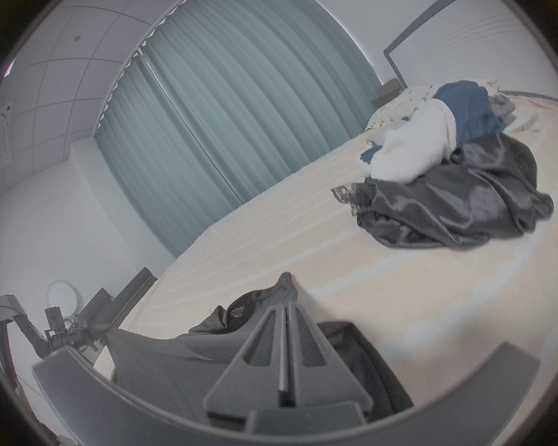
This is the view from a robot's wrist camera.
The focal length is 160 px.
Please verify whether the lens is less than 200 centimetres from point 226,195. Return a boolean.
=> True
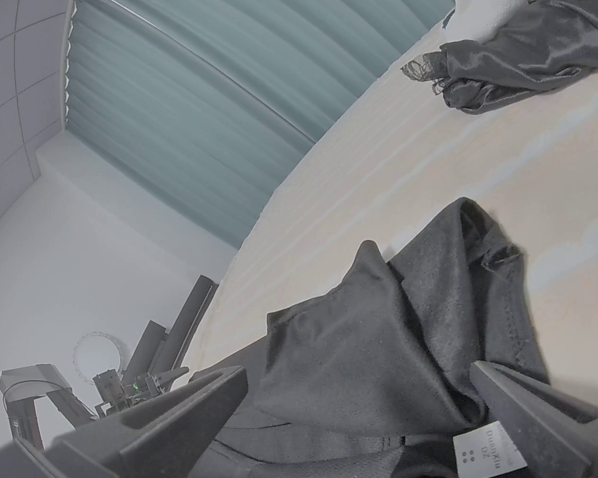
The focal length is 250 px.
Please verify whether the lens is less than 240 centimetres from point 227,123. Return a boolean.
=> True
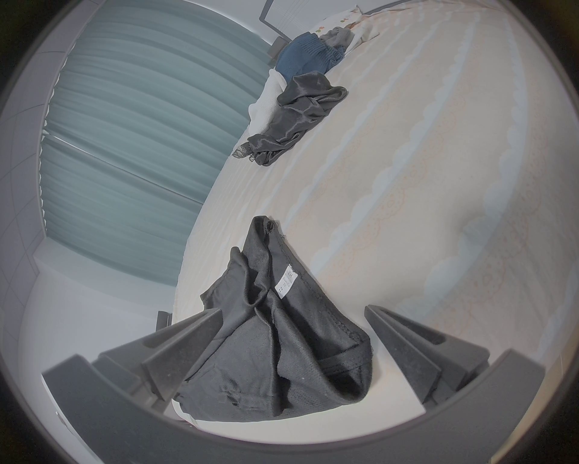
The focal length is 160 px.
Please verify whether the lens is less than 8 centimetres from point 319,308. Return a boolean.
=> False
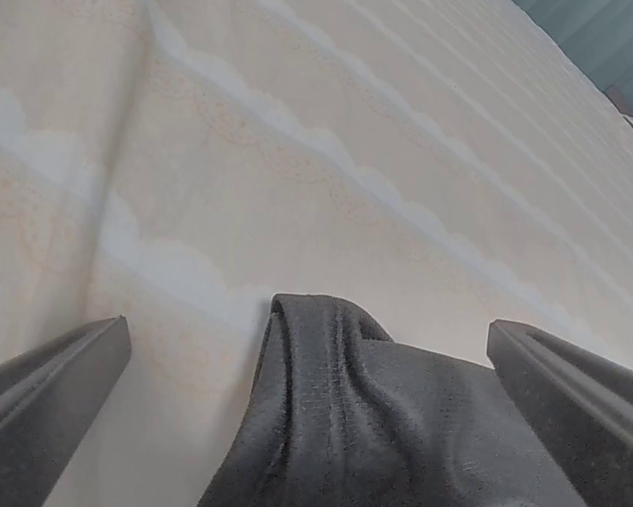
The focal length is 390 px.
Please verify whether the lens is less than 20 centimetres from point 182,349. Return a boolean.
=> True
